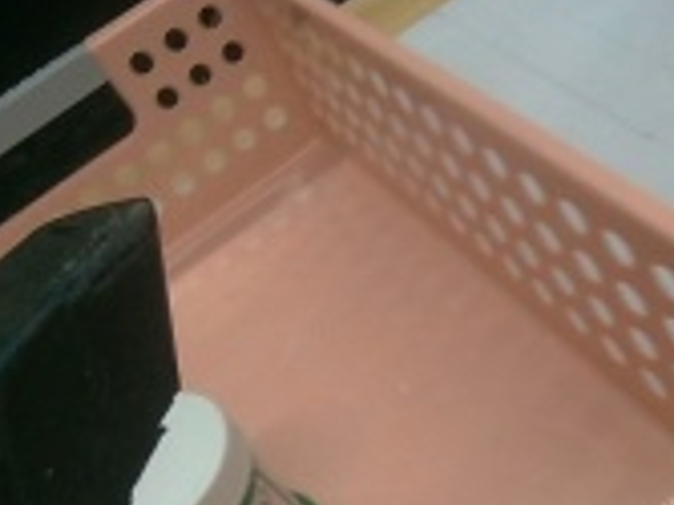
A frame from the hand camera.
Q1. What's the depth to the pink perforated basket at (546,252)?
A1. 21.6 cm

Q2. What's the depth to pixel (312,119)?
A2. 36.2 cm

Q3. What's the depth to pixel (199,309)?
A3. 33.4 cm

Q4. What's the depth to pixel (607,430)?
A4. 22.3 cm

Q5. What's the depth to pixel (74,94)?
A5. 32.9 cm

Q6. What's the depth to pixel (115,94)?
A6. 35.8 cm

